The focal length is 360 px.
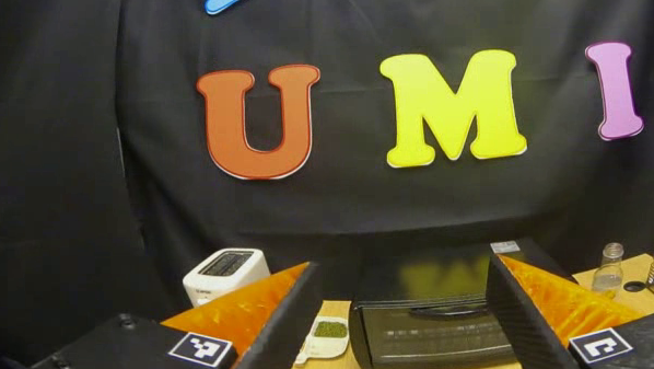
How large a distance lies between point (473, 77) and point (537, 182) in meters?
0.325

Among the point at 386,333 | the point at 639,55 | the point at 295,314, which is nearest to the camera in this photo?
the point at 295,314

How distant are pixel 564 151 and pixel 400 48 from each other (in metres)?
0.490

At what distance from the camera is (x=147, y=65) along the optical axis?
0.760 m

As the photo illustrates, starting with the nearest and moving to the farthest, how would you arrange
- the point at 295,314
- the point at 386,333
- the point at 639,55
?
the point at 295,314
the point at 386,333
the point at 639,55

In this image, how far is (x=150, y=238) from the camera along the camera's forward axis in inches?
34.02

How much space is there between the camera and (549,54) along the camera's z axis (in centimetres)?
65.2

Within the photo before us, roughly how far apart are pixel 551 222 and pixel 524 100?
0.352m

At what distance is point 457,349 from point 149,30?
1.018 metres

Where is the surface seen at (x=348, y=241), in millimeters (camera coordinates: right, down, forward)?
(45, 151, 805)

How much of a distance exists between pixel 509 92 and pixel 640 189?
49.0 centimetres

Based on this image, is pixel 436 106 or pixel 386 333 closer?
pixel 386 333

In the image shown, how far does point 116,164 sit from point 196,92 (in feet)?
0.975

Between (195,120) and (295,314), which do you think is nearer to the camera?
(295,314)

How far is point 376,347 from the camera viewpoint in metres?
0.469

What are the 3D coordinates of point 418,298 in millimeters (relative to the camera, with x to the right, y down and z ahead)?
(112, 178, 438)

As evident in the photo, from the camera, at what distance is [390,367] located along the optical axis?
48.5cm

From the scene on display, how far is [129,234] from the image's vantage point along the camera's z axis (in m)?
0.800

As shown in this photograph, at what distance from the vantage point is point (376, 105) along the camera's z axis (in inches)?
30.28

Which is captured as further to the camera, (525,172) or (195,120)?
(195,120)

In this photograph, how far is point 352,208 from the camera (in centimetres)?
80.2

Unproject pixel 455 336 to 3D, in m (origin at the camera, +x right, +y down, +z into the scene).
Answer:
(0.172, 0.271, 0.459)

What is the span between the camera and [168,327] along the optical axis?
9.1cm
